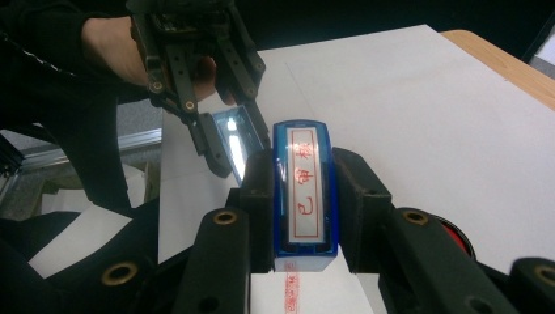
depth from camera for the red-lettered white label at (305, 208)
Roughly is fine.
9 cm

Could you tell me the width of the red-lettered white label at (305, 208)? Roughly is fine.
1 cm

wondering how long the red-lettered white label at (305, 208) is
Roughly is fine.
4 cm

